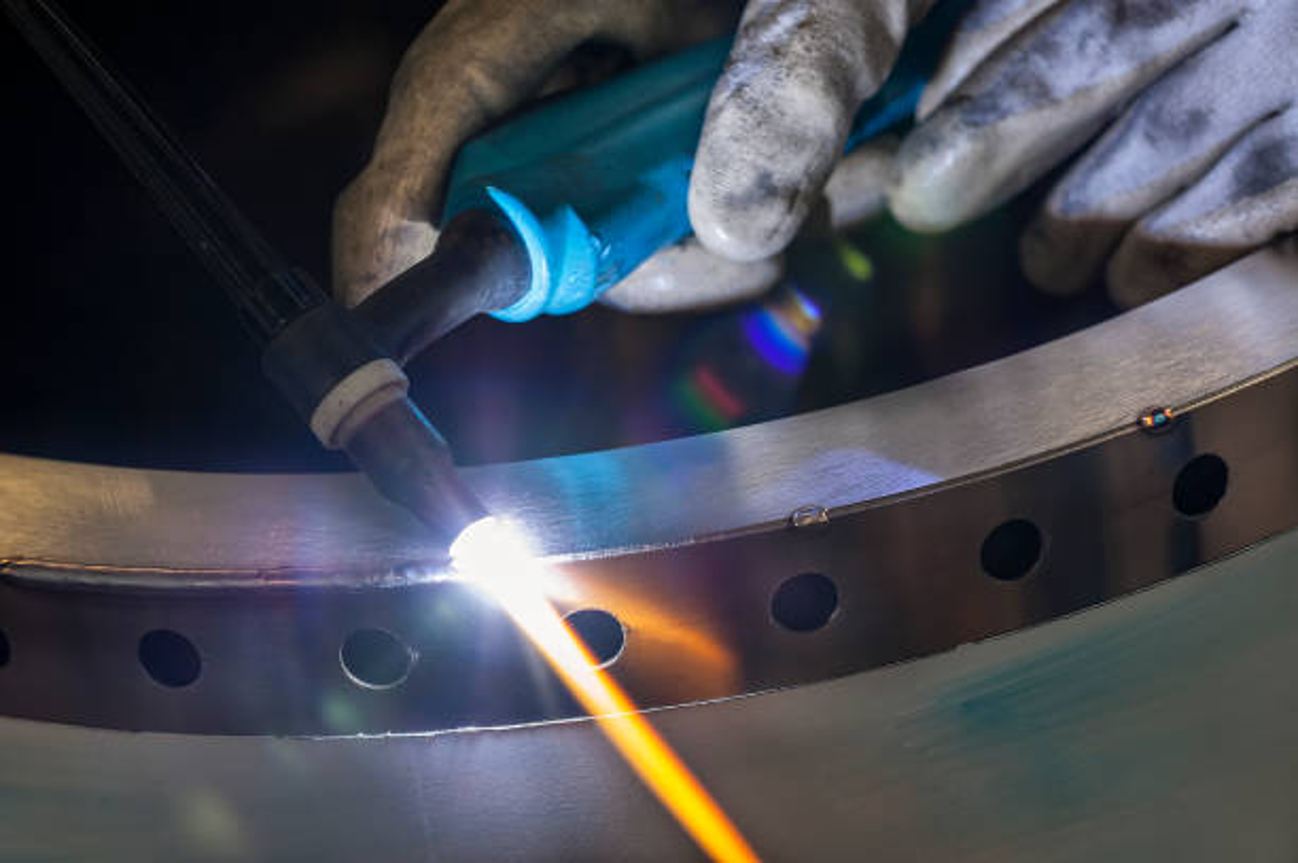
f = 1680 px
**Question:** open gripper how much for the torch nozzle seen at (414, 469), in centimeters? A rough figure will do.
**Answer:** about 2 cm

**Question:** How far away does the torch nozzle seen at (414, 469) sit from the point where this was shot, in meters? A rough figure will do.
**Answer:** about 0.37 m

